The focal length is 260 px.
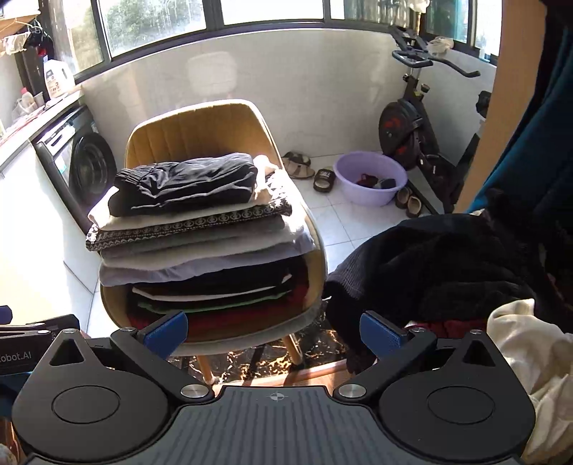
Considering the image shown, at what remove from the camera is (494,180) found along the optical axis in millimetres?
526

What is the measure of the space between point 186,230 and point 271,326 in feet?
0.91

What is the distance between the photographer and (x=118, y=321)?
506 millimetres

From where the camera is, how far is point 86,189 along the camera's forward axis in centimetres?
113.9

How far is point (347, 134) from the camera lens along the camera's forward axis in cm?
179.3

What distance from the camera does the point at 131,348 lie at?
0.07 m

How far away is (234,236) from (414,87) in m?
1.43

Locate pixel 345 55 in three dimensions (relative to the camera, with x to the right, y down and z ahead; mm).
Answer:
(486, -1259, 1364)

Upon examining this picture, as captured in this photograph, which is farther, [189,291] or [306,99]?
[306,99]

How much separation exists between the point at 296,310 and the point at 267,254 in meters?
0.16

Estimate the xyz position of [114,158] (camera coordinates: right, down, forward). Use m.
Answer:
(-1.011, -0.552, 1.404)

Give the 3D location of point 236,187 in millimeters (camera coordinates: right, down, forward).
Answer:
(-61, -98, 442)

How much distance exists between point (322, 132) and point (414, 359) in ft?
6.34

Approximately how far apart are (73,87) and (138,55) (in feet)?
1.60

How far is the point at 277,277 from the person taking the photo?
0.52m

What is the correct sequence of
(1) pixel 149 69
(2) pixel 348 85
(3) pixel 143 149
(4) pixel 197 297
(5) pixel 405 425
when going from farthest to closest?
1. (2) pixel 348 85
2. (1) pixel 149 69
3. (3) pixel 143 149
4. (4) pixel 197 297
5. (5) pixel 405 425

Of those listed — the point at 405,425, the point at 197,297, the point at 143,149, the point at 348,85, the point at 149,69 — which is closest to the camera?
the point at 405,425

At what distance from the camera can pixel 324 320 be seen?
1.02 meters

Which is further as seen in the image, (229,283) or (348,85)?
(348,85)

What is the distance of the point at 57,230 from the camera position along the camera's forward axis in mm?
918

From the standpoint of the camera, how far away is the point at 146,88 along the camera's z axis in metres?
1.30

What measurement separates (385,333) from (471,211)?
82.5cm

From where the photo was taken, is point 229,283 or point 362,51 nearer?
point 229,283
